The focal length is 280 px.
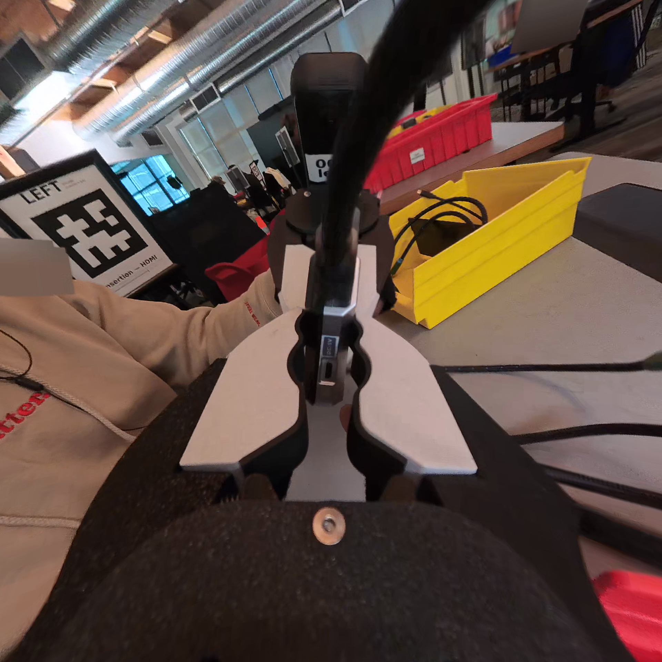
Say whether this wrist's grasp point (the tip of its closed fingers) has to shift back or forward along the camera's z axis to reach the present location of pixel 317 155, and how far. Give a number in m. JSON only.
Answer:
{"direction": "forward", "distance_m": 0.051}

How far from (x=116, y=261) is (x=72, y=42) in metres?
3.809

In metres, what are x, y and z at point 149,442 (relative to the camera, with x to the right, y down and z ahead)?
(-0.044, 0.027, 0.067)

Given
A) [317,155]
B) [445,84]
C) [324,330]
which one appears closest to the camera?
[324,330]

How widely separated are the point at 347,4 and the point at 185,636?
7.467 metres

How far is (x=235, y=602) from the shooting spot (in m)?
0.041

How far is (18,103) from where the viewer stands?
297.2cm

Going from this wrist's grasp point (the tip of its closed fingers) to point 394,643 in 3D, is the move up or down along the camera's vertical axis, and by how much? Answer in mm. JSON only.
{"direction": "down", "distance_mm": 51}

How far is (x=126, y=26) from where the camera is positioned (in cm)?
273.9

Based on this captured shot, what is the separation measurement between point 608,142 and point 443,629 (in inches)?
138.23

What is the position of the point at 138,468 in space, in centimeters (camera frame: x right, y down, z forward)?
(-4.3, 3.0, 6.1)

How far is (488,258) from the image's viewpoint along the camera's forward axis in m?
0.362

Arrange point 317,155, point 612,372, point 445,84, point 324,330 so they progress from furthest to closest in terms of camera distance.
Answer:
point 445,84
point 612,372
point 317,155
point 324,330

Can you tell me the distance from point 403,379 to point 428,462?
28mm

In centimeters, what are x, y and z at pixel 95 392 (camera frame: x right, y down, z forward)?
(-28.6, 7.5, 33.8)

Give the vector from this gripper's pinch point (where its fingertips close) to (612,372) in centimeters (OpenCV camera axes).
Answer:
(25.0, 4.5, 10.2)

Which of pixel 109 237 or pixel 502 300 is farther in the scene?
pixel 109 237

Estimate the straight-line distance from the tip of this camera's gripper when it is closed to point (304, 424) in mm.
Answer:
78

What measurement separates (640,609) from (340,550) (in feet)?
0.454

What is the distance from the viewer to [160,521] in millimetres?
53

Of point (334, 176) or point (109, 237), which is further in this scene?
point (109, 237)

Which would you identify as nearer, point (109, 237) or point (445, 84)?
point (109, 237)

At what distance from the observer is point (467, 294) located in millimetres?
380

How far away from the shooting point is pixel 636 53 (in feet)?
7.448

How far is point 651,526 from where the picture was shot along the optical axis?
169mm

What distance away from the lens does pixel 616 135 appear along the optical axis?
89.98 inches

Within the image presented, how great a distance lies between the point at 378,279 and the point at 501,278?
0.298m
